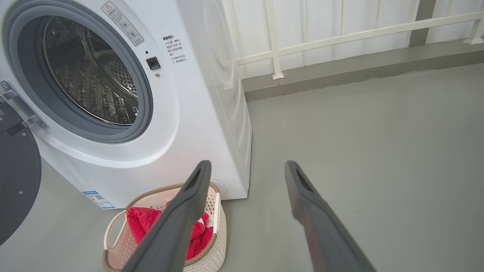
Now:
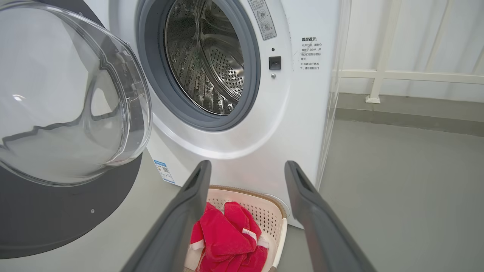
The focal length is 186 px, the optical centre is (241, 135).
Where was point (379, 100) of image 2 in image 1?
[282, 75]
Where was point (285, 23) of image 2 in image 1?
[146, 29]
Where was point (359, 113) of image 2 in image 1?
[271, 90]
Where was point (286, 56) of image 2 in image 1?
[159, 55]
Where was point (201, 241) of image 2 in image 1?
hidden
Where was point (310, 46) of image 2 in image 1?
[171, 43]
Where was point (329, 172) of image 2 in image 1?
[256, 144]
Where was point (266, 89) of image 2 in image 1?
[157, 88]
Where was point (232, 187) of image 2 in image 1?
[167, 186]
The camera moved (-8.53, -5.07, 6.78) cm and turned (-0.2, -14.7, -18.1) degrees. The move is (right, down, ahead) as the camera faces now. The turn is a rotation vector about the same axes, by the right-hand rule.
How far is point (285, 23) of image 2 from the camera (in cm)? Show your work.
Same point in image 1: (146, 29)
Lens distortion: small
Without the rotation = (146, 29) rotated by (0.2, 14.7, 18.1) degrees = (233, 20)
Shift in x = 233 − 285 = -52 px
Pixels from centre = 233 − 241 = -8 px
Depth = (focal length × move right − pixels from centre × move ahead) / shift = (186 × (-8.53) − (-8) × 6.78) / (-52) = (-1586.58 − (-54.24)) / (-52) = -1532.34 / (-52) = 29.5 cm
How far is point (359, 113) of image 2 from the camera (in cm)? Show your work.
Same point in image 1: (271, 90)
Lens distortion: small
Without the rotation = (271, 90) rotated by (0.2, 14.7, 18.1) degrees = (337, 106)
Shift in x = 337 − 359 = -22 px
Pixels from centre = 337 − 241 = 96 px
Depth = (focal length × move right − pixels from centre × move ahead) / shift = (186 × (-8.53) − 96 × 6.78) / (-22) = (-1586.58 − 650.88) / (-22) = -2237.46 / (-22) = 101.7 cm
